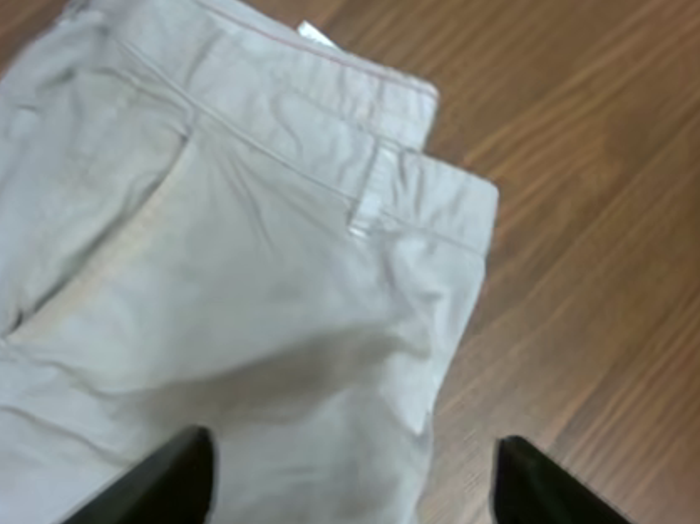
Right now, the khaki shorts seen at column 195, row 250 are 21.1 cm from the gripper tips.
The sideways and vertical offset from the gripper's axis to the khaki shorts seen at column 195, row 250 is 8.5 cm to the left and 4.7 cm down.
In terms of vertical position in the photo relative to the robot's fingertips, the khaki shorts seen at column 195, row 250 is further up.
